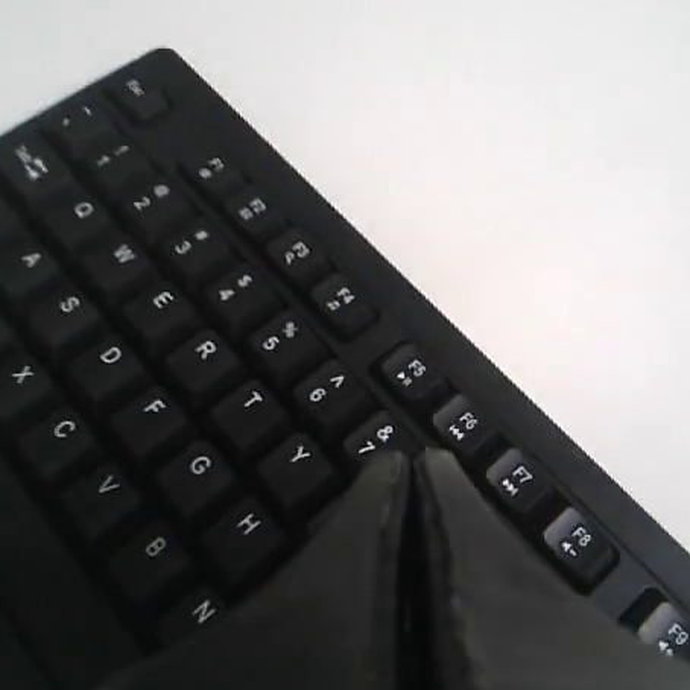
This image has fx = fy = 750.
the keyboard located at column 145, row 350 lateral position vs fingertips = left 6.6 cm
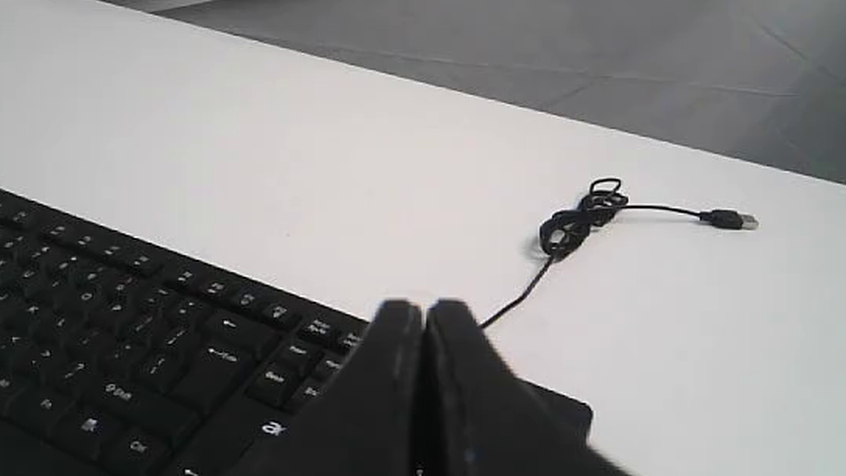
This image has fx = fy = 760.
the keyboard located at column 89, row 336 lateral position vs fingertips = left 14.8 cm
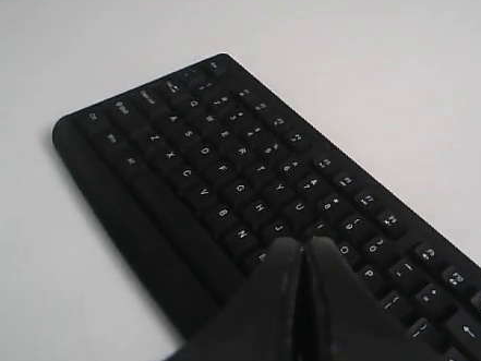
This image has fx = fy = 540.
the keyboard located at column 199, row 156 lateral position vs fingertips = left 5.9 cm
